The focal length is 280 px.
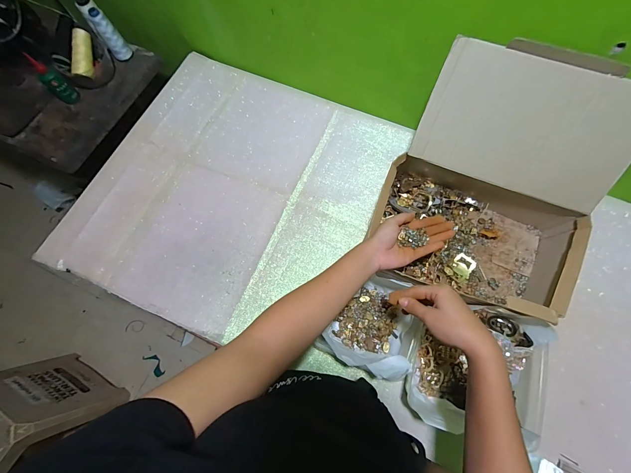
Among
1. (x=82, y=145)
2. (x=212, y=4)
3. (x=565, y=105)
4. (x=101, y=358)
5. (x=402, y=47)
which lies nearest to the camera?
(x=565, y=105)

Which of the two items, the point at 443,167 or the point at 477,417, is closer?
the point at 477,417

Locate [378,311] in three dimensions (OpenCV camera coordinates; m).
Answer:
(0.115, 0.139, 0.519)

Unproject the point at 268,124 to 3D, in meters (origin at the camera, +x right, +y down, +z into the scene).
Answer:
(-0.112, -0.270, 0.677)

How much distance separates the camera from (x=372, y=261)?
0.420 m

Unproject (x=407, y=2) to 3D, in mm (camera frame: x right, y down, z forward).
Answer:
(149, -376, 453)

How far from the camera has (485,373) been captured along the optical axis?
303mm

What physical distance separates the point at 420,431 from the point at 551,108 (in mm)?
569

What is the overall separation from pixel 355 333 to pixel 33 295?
5.121 feet

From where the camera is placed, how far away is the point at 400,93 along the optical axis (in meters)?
0.578

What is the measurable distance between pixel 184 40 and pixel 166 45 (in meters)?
0.067

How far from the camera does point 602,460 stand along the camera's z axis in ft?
1.493

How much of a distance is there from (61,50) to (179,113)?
1.025ft

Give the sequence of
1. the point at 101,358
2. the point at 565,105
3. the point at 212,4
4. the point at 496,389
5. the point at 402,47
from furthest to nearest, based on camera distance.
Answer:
the point at 101,358, the point at 212,4, the point at 402,47, the point at 565,105, the point at 496,389

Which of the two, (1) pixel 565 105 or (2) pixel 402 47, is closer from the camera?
(1) pixel 565 105

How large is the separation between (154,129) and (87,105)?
8.67 inches

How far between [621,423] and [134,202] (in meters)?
0.997

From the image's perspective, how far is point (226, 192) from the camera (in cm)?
62.9

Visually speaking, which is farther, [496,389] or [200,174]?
[200,174]

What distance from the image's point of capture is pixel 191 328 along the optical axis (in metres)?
0.535

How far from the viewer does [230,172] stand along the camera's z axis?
25.54 inches

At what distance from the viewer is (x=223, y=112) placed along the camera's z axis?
0.696m

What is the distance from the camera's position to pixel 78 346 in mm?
1331
